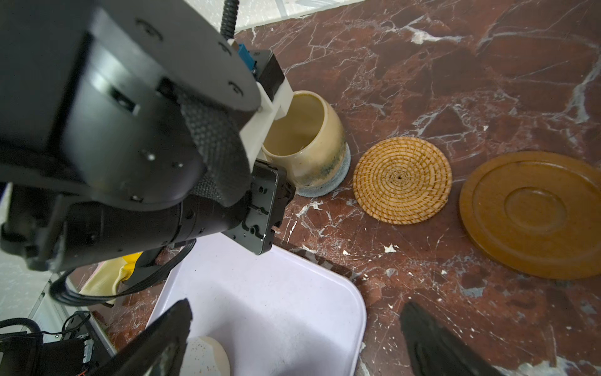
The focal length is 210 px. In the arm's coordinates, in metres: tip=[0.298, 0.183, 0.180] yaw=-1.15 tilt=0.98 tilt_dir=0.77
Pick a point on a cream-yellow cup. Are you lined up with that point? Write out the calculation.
Cream-yellow cup: at (310, 159)
Where the gripper would land if lowered vertically: (357, 299)
Offset right in the image ≈ -0.019 m
Offset up in the image ≈ 0.126 m
Image right, in the arm's axes = (cos(yaw), sin(yaw)) = (cos(-1.15), sin(-1.15)) = (0.408, -0.913)
Image up, in the arm's axes = (-sin(yaw), cos(yaw)) = (0.913, 0.408)
Move = offset right × image right + offset up × image up = -0.019 × (0.408, -0.913) + 0.126 × (0.913, 0.408) = (0.107, 0.069) m
Goal = tip + move = (0.298, 0.183) + (0.107, 0.069) = (0.405, 0.252) m
Distance to move = √(0.107² + 0.069²) = 0.127 m
Lined up (within 0.02 m)? 0.127 ≥ 0.02, so no
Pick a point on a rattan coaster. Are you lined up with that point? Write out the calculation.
Rattan coaster: at (403, 176)
Where the gripper would land if lowered vertically: (357, 299)
Offset right in the image ≈ 0.069 m
Offset up in the image ≈ 0.123 m
Image right, in the arm's axes = (cos(yaw), sin(yaw)) = (cos(-1.15), sin(-1.15)) = (0.408, -0.913)
Image up, in the arm's axes = (-sin(yaw), cos(yaw)) = (0.913, 0.408)
Move = offset right × image right + offset up × image up = 0.069 × (0.408, -0.913) + 0.123 × (0.913, 0.408) = (0.140, -0.013) m
Goal = tip + move = (0.298, 0.183) + (0.140, -0.013) = (0.438, 0.170) m
Distance to move = √(0.140² + (-0.013)²) = 0.141 m
Lined up (within 0.02 m)? 0.141 ≥ 0.02, so no
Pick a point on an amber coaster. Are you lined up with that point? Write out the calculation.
Amber coaster: at (531, 196)
Where the gripper would land if lowered vertically: (357, 299)
Offset right in the image ≈ 0.167 m
Offset up in the image ≈ 0.081 m
Image right, in the arm's axes = (cos(yaw), sin(yaw)) = (cos(-1.15), sin(-1.15)) = (0.408, -0.913)
Image up, in the arm's axes = (-sin(yaw), cos(yaw)) = (0.913, 0.408)
Move = offset right × image right + offset up × image up = 0.167 × (0.408, -0.913) + 0.081 × (0.913, 0.408) = (0.142, -0.119) m
Goal = tip + move = (0.298, 0.183) + (0.142, -0.119) = (0.440, 0.064) m
Distance to move = √(0.142² + (-0.119)²) = 0.185 m
Lined up (within 0.02 m)? 0.185 ≥ 0.02, so no
